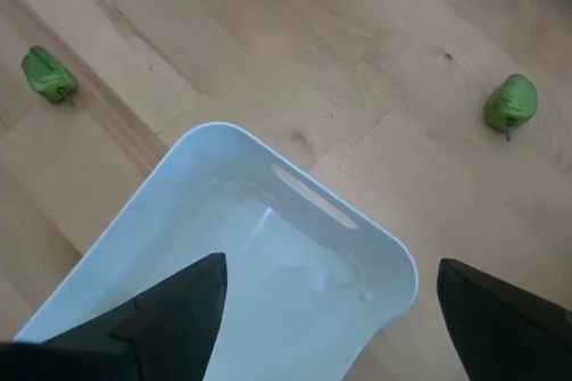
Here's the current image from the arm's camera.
**Is the gripper more to the left than the white basket at (276, 273) is? Write 1 for yes and 0 for no.**
0

**How far away along the pointing direction is the white basket at (276, 273) from the gripper fingertips, in inches? Just the number.**
4.9

**vertical distance from gripper axis to the white basket at (276, 273) (end-effector frame), in inches? Just the number. Count up as positive.**
-3.0

